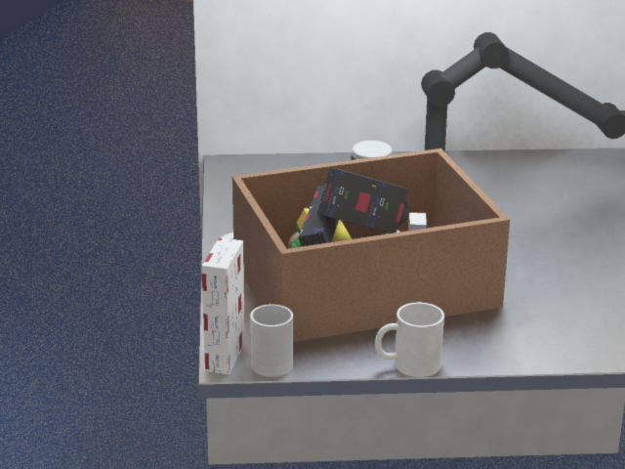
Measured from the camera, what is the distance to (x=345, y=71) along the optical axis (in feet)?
9.798

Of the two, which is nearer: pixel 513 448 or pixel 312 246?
pixel 312 246

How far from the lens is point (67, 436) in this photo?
3527mm

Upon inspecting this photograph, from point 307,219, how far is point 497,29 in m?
0.733

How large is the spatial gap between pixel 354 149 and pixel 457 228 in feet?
1.331

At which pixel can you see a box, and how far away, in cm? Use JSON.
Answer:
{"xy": [362, 200], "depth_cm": 243.2}

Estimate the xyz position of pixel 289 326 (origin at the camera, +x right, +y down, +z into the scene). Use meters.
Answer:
(-0.036, 0.145, 2.289)

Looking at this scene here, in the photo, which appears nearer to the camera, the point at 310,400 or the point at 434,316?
the point at 434,316

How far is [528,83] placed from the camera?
287.1 centimetres

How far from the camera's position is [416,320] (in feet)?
7.716

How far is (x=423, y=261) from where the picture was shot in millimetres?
2415

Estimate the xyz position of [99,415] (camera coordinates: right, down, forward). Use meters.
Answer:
(-0.529, 0.449, 3.604)

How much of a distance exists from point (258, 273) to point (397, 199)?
271 mm

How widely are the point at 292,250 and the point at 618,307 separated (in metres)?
0.600

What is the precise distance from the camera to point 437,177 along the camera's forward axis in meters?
2.685

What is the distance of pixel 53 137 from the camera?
508.8 cm

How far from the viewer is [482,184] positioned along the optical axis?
9.650 feet

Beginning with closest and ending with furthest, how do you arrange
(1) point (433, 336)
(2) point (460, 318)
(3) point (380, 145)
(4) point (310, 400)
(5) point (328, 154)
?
(1) point (433, 336), (2) point (460, 318), (3) point (380, 145), (5) point (328, 154), (4) point (310, 400)
